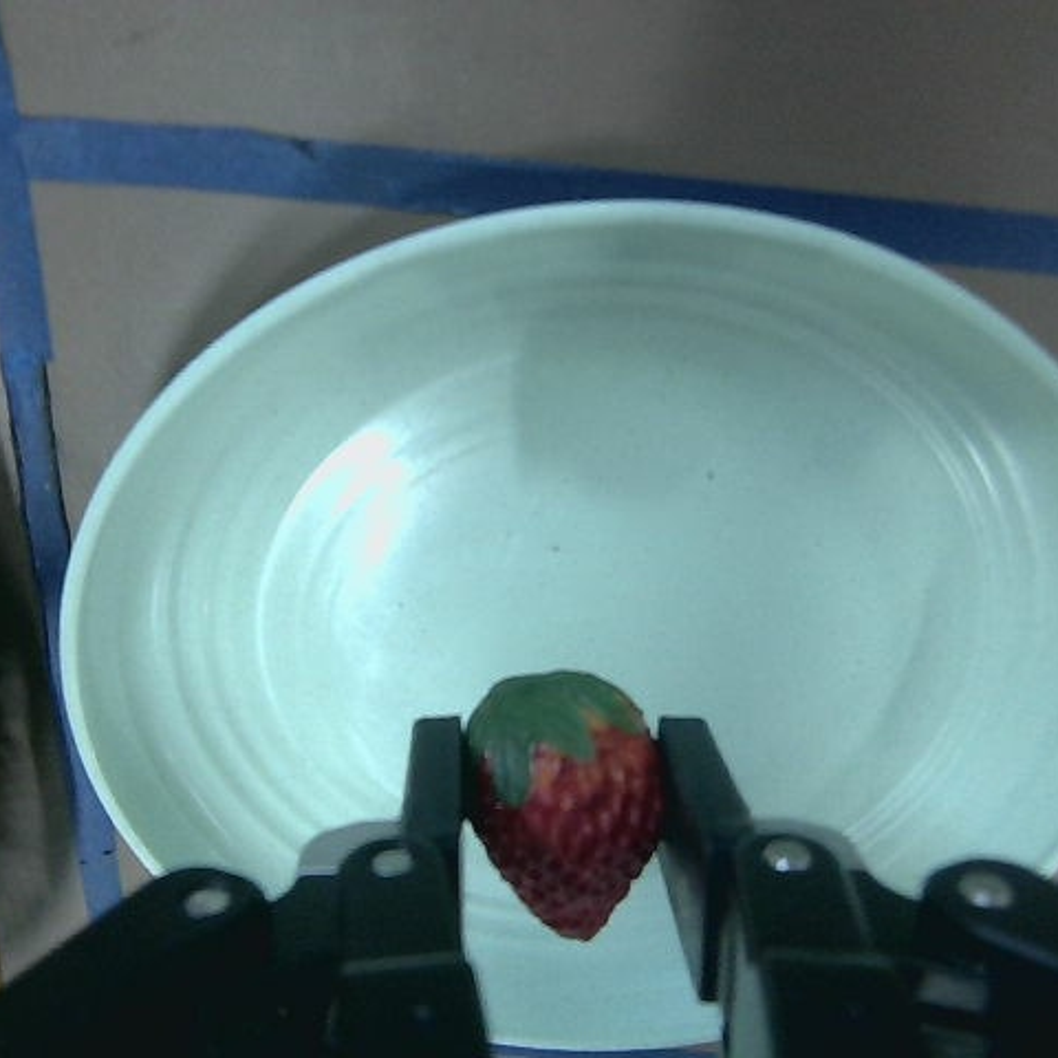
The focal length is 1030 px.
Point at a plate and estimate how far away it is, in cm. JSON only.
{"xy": [708, 457], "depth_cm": 18.2}
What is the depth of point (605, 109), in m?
0.158
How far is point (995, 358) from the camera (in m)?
0.155
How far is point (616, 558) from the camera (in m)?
0.195
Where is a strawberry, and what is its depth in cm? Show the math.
Position in the image: (567, 805)
Edge pixels: (562, 671), (570, 937)
Span in the image = √((570 − 562)² + (937 − 671)²) = 266 px
Actual span ≈ 3.8 cm
Depth = focal length × actual span ÷ span in the image = 1030 × 3.8 ÷ 266 = 14.7 cm
